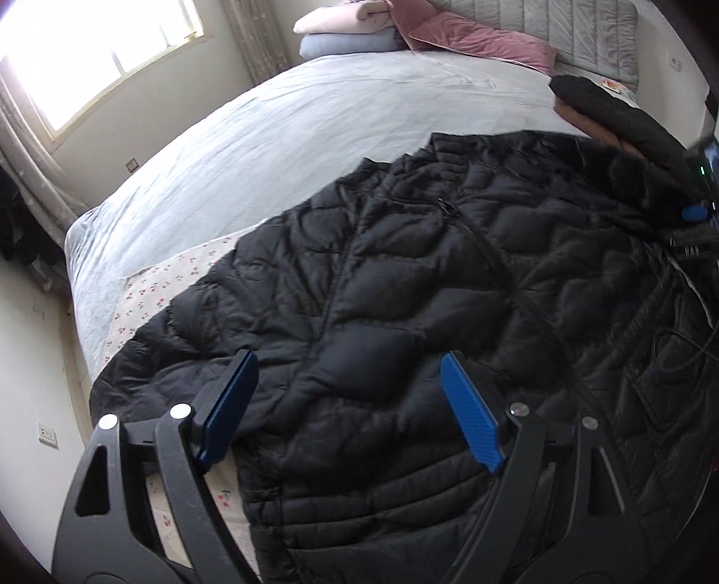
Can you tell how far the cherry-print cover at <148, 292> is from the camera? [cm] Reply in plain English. The camera sees the cherry-print cover at <148, 292> at a depth of 34.5 centimeters.
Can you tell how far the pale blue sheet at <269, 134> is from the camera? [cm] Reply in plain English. The camera sees the pale blue sheet at <269, 134> at a depth of 57.2 centimeters.
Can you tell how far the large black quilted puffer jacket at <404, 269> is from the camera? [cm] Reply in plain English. The camera sees the large black quilted puffer jacket at <404, 269> at a depth of 25.2 centimeters.
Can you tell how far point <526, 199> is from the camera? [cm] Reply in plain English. The camera sees point <526, 199> at a depth of 26.9 centimeters.
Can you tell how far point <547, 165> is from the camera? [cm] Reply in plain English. The camera sees point <547, 165> at a depth of 28.3 centimeters.
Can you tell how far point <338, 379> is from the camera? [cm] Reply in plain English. The camera sees point <338, 379> at a depth of 19.7 centimeters.
